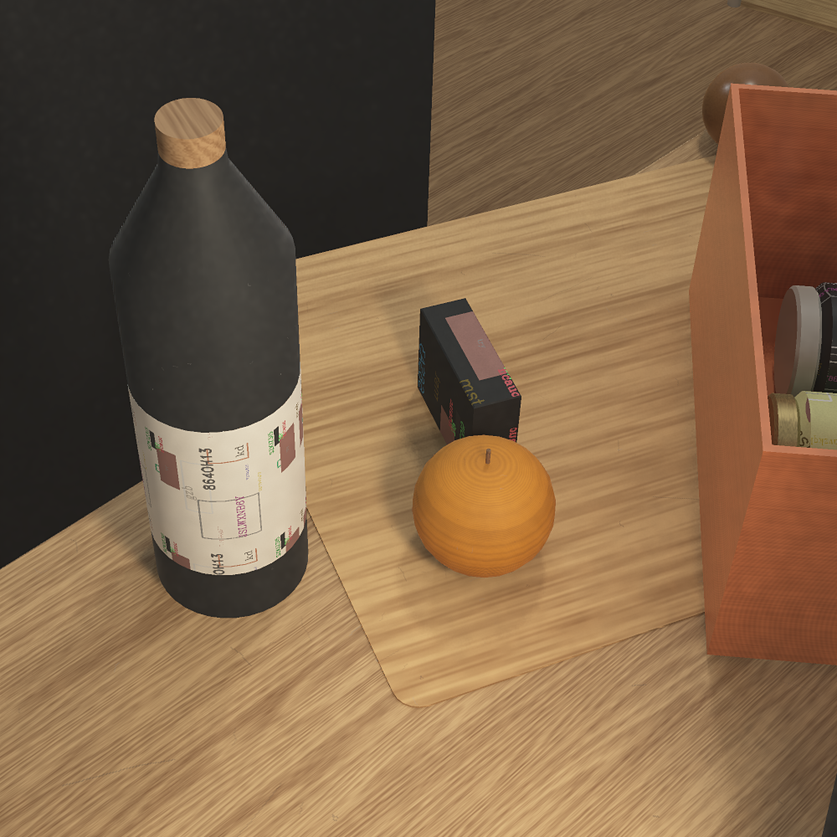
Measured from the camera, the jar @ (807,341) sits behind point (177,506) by 125 mm.
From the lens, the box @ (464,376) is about 924 mm away.
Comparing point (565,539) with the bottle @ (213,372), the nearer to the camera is the bottle @ (213,372).
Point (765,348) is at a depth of 1043 mm.
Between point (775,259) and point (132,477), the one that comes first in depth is point (775,259).
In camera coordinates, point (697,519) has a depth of 946 mm.
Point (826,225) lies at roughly 1027 mm from the camera.
